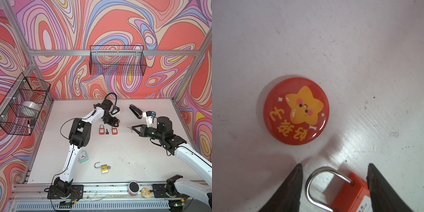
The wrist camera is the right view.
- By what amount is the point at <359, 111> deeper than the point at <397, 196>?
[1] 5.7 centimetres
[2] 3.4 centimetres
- [1] 5.7 centimetres
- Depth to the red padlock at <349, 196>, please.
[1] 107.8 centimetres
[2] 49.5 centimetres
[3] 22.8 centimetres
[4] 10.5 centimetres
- [4] 10.5 centimetres
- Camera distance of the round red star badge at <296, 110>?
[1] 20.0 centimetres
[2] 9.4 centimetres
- [2] 9.4 centimetres
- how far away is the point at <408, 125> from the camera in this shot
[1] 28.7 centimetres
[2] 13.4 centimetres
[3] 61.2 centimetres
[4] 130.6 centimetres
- [2] 13.4 centimetres
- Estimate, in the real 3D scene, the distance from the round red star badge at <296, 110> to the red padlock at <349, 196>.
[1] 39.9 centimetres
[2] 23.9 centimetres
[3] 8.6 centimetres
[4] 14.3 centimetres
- [3] 8.6 centimetres
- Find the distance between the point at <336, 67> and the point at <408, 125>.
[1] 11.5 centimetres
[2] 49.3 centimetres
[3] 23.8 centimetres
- [1] 11.5 centimetres
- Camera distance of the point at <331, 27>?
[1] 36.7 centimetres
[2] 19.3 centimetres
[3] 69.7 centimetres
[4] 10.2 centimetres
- [4] 10.2 centimetres
